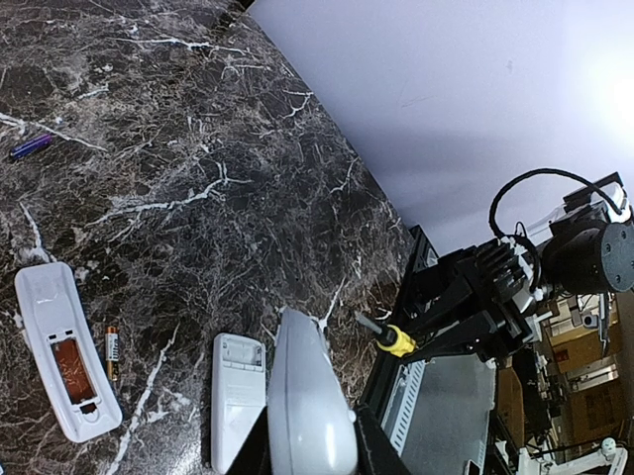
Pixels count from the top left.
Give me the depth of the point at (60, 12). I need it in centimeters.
It's 29 centimeters away.

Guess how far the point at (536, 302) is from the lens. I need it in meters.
I'd estimate 0.25 meters.

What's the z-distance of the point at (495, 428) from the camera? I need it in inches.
Close to 29 inches.

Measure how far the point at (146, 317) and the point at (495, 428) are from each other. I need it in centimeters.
Approximately 92 centimeters.

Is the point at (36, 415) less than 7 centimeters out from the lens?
no

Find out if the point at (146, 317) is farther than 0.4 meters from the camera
no

